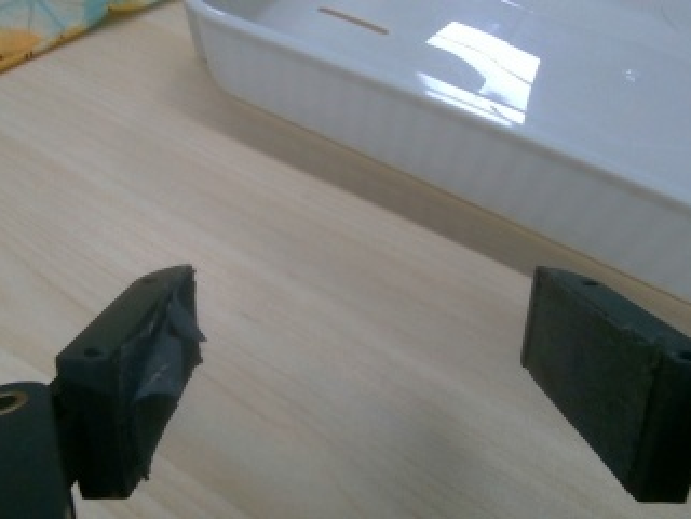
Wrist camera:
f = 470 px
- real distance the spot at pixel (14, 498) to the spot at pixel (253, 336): 9.4 centimetres
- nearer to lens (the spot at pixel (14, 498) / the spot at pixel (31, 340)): The spot at pixel (14, 498)
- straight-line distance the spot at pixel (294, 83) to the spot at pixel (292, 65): 0.7 centimetres
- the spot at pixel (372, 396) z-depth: 13.2 centimetres
